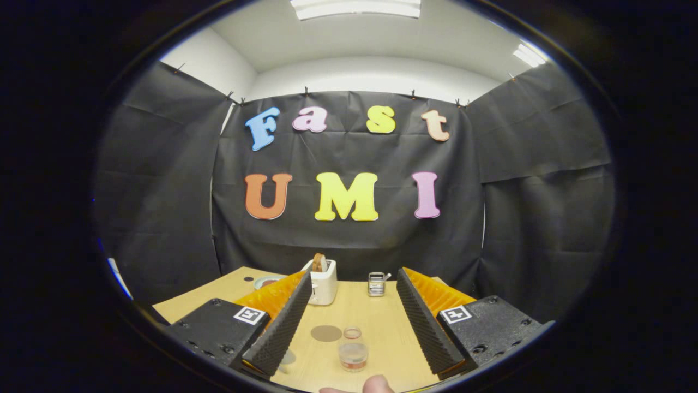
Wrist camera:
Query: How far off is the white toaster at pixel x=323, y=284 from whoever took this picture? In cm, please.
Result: It's roughly 56.2 cm from the lens.
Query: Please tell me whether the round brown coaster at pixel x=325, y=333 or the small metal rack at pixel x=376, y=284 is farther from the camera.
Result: the small metal rack
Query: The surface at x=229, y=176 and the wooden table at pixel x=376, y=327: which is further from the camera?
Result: I'd go with the surface at x=229, y=176.
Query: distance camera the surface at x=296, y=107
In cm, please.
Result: Around 106.8 cm.
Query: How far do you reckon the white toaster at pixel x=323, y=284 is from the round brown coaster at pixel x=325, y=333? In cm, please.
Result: Just about 21.1 cm.
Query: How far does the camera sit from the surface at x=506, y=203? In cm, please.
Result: Depth: 75.6 cm.
